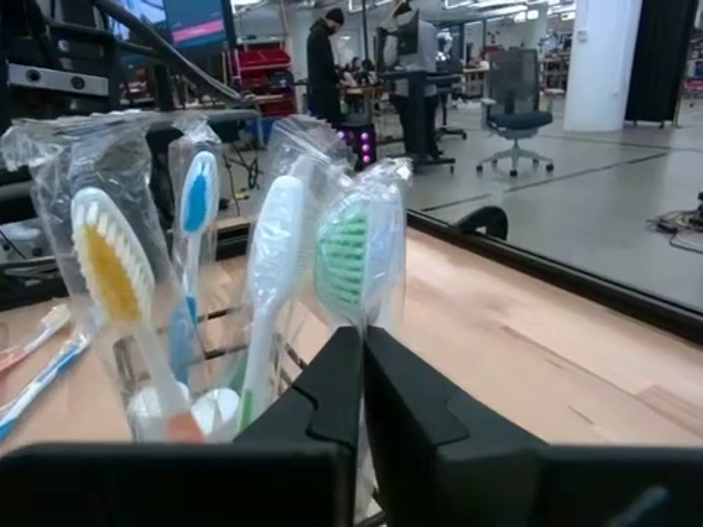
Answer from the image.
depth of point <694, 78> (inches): 229.3
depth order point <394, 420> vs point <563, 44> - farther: point <563, 44>
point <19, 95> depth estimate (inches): 9.0
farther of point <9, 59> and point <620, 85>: point <620, 85>
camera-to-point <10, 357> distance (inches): 15.7
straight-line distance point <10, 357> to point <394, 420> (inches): 17.8
